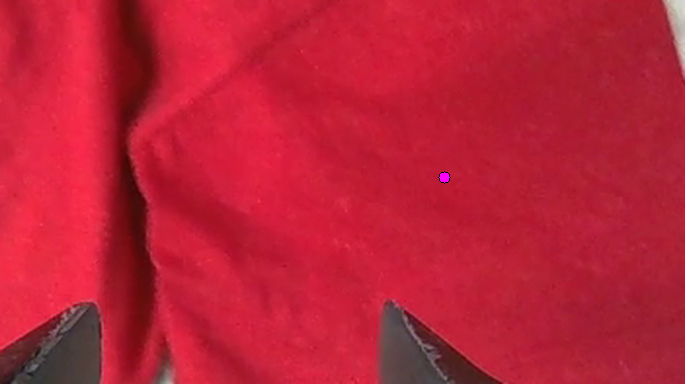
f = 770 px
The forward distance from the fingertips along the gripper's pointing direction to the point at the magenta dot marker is 3.7 in.
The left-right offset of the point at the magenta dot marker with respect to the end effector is 2.5 in right.
